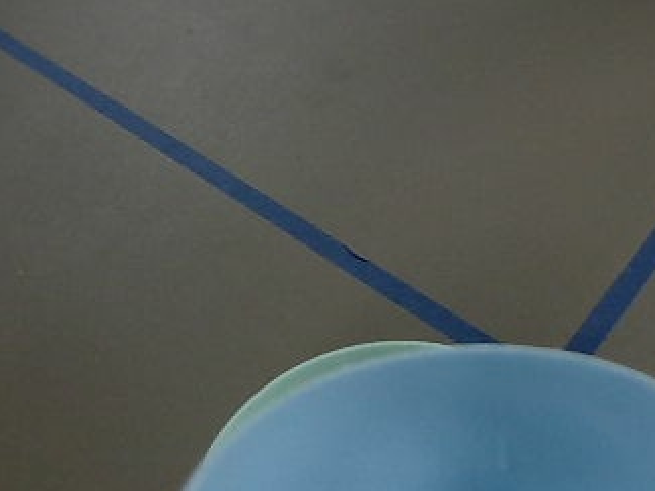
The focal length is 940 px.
**Question:** Distance of pixel 61,226 from the lens? Report lengths in cm. Just the number.
**Answer:** 41.4

**Question:** Give me the range from the camera to pixel 412,53. Report lengths in cm. Just the number.
**Answer:** 47.2

**Question:** What is the distance between the camera and pixel 317,167? Report lengths in cm. Just the number.
**Answer:** 42.4

**Question:** How far into the scene is pixel 189,398, counting from the camera? Report lengths in cm. Just the number.
**Answer:** 35.2

**Question:** What distance is there between pixel 27,214 and pixel 647,250? Report lengths in cm. Just the number.
**Answer:** 26.6

**Question:** dist pixel 179,207 to pixel 317,167? Report lengths in cm. Just the number.
**Answer:** 6.3

**Question:** Estimate the camera's range to pixel 179,207. Report lengths in cm. Just the number.
**Answer:** 41.5

